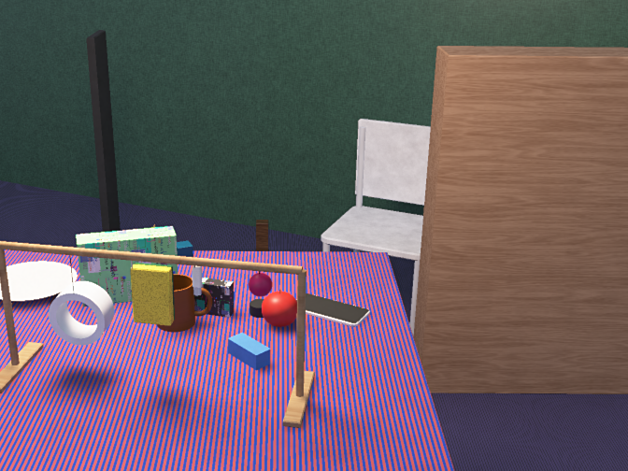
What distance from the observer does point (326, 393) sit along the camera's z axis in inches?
54.88

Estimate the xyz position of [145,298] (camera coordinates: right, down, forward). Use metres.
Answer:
(-0.288, 0.108, 1.339)

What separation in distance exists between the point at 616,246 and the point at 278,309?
5.353 ft

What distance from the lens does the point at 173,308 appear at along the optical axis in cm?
136.2

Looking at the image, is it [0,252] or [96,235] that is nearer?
[0,252]

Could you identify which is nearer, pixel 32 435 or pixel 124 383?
pixel 32 435

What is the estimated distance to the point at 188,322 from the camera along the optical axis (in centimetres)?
158.9

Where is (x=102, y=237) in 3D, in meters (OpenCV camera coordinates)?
(-0.446, 0.005, 1.651)

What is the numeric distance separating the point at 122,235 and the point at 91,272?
10.1 centimetres

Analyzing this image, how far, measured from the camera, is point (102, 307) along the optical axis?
1372 millimetres

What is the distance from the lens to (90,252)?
1.316 m

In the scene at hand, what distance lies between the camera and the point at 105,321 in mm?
1375

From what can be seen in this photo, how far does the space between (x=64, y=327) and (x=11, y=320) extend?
0.314 ft

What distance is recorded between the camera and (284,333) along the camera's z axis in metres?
1.591

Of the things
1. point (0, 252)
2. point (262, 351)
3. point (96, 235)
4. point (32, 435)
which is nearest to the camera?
point (32, 435)

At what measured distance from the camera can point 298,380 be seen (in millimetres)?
1349

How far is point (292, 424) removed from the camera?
1296mm

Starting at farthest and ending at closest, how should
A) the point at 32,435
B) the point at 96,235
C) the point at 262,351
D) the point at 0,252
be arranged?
the point at 96,235 → the point at 262,351 → the point at 0,252 → the point at 32,435

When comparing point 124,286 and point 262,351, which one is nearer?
point 262,351

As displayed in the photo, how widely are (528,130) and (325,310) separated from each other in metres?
1.250

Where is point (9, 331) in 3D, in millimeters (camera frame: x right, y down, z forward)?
(-546, 172, 1400)

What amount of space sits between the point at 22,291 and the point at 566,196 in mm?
1794

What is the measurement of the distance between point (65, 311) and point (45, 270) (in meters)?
0.427
